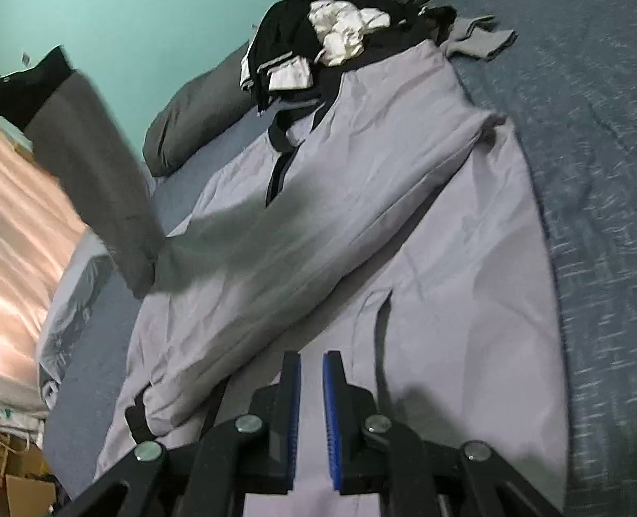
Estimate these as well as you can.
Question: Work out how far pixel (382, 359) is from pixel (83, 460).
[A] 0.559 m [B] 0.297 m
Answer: A

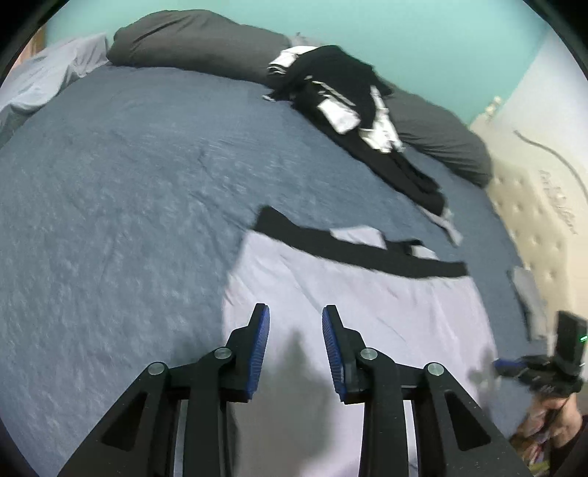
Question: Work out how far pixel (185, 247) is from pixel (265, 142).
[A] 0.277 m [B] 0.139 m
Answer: A

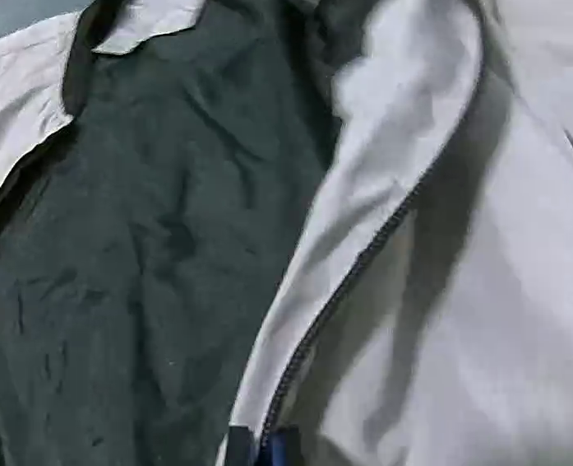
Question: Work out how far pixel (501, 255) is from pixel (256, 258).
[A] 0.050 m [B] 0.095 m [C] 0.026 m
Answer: B

